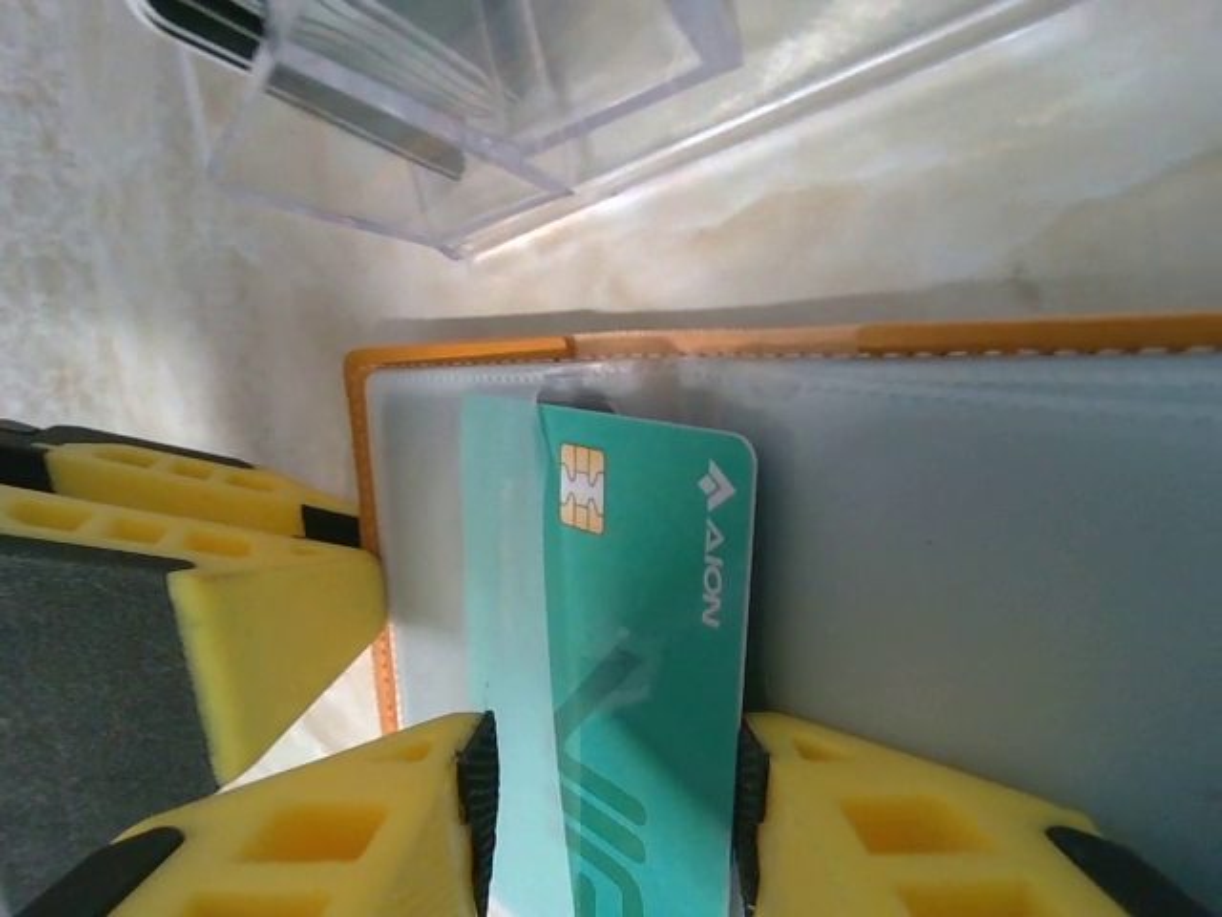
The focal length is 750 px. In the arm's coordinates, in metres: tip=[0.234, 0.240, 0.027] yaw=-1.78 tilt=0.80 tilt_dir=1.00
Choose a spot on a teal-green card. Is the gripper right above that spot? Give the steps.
Teal-green card: at (604, 520)
Where the gripper would land: (632, 741)
Offset right in the picture ≈ -0.005 m
Offset up in the picture ≈ 0.029 m
Picture right, in the arm's axes = (cos(yaw), sin(yaw)) = (cos(-1.78), sin(-1.78)) = (-0.208, -0.978)
Picture up, in the arm's axes = (-sin(yaw), cos(yaw)) = (0.978, -0.208)
Move = offset right * picture right + offset up * picture up = -0.005 * (-0.208, -0.978) + 0.029 * (0.978, -0.208) = (0.029, -0.001) m
New position = tip + move = (0.234, 0.240) + (0.029, -0.001) = (0.263, 0.239) m
Length of the move = sqrt(0.029^2 + (-0.001)^2) = 0.029 m
Lined up (within 0.02 m)? 0.029 >= 0.02, so no
